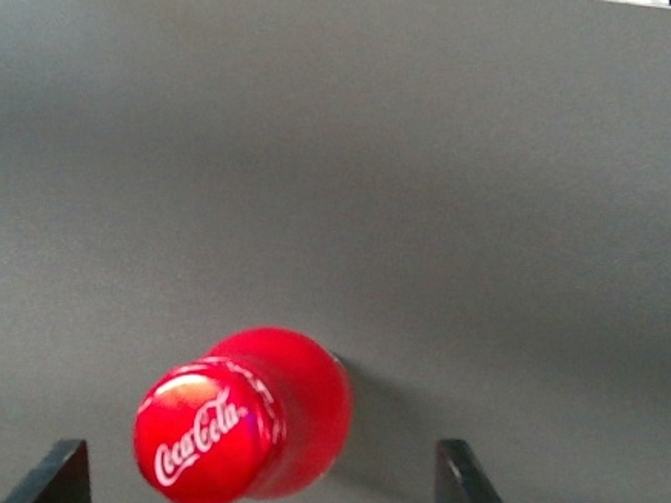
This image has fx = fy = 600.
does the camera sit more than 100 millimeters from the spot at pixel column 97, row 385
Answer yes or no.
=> Yes
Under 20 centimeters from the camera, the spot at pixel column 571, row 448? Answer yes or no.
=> No
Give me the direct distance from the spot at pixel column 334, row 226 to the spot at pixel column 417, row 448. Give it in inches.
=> 5 inches
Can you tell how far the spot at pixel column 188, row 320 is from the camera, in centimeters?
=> 29 centimeters
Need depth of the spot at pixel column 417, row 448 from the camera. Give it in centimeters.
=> 28 centimeters
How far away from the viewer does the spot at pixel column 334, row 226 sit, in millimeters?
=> 304 millimeters
